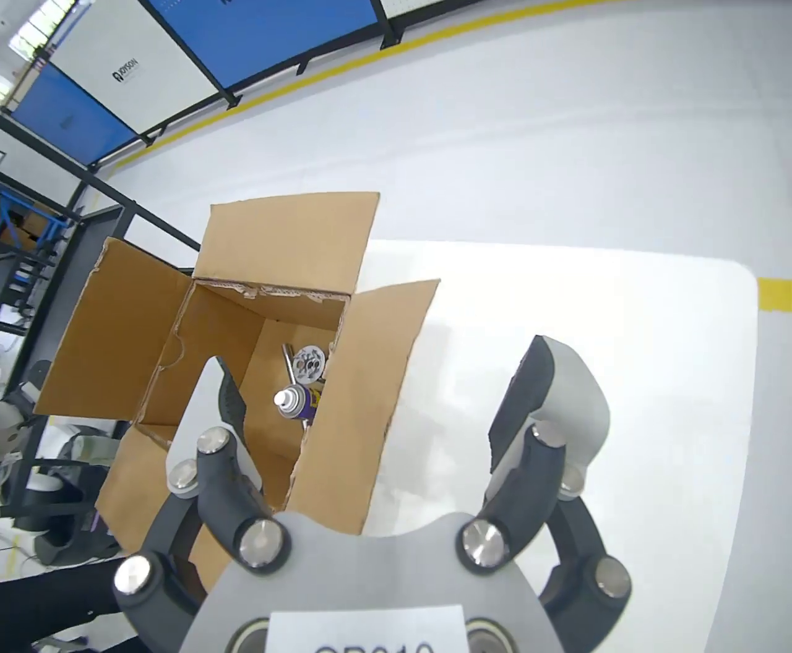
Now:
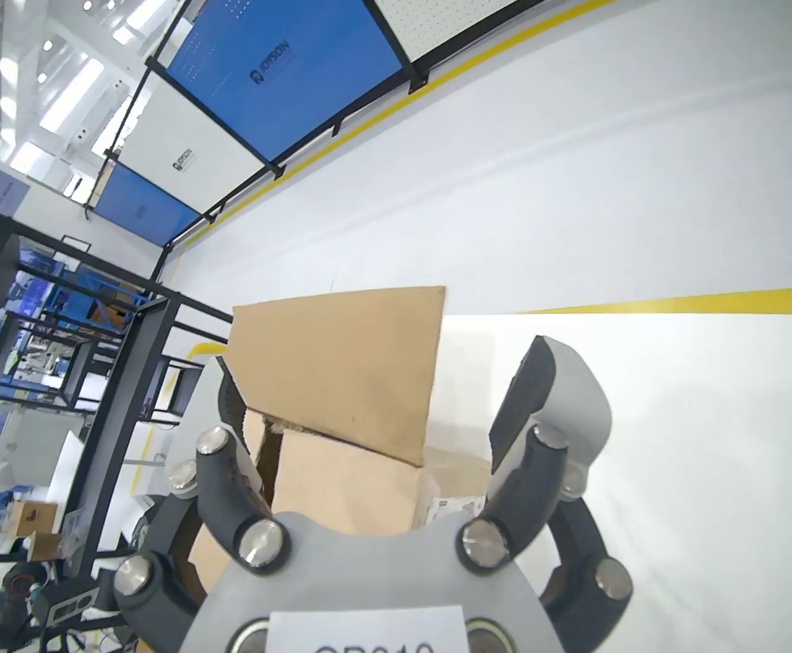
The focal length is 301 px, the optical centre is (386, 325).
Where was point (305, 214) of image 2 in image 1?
[259, 152]
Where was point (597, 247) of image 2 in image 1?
[517, 222]
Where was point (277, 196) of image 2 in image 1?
[229, 127]
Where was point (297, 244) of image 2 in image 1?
[247, 182]
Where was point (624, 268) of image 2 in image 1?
[533, 241]
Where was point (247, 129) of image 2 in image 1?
[203, 48]
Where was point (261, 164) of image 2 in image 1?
[214, 90]
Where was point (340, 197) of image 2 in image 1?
[298, 140]
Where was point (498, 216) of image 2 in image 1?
[444, 184]
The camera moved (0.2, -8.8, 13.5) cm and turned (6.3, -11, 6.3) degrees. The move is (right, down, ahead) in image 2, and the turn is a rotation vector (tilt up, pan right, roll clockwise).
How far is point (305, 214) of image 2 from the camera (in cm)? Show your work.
In image 1: (259, 152)
Lens distortion: small
Corrected for the turn = (259, 152) rotated by (-6.3, 11, -6.3) degrees = (313, 213)
Disparity in x = 313 - 305 = 8 px, too small to triangulate
Depth by eye ≈ 212.9 cm
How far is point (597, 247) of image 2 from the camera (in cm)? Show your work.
In image 1: (517, 222)
Lens distortion: too large to triangulate
Depth by eye ≈ 89.8 cm
